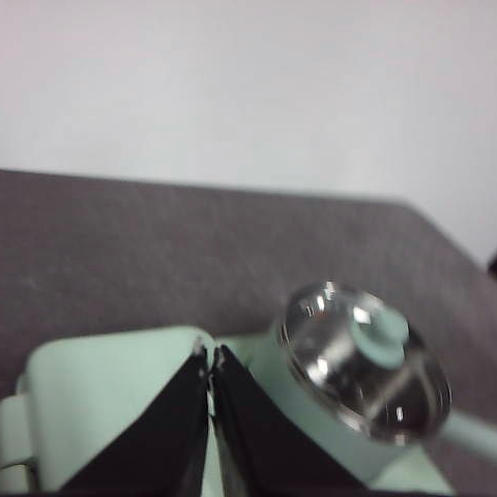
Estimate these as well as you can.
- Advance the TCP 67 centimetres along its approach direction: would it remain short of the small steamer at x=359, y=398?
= no
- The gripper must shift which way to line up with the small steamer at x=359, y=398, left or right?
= right
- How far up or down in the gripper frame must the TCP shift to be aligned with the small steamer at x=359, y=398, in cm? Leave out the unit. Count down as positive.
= 22.7
